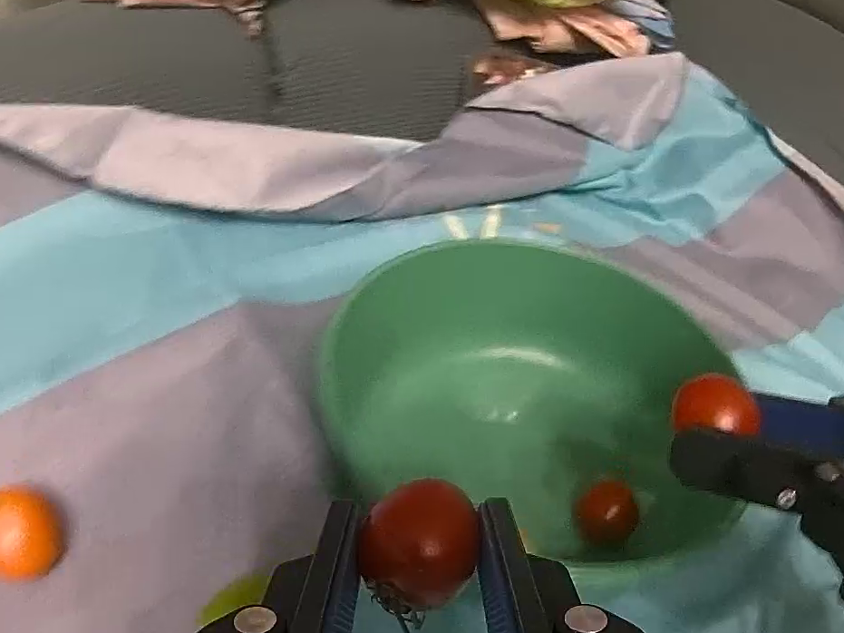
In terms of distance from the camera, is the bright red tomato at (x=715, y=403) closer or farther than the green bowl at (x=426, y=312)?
closer
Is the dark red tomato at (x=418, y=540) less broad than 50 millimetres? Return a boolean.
true
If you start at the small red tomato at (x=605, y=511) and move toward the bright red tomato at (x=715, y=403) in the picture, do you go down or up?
up
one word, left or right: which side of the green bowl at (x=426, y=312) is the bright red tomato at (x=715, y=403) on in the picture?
right
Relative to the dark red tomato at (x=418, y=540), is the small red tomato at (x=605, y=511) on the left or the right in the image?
right
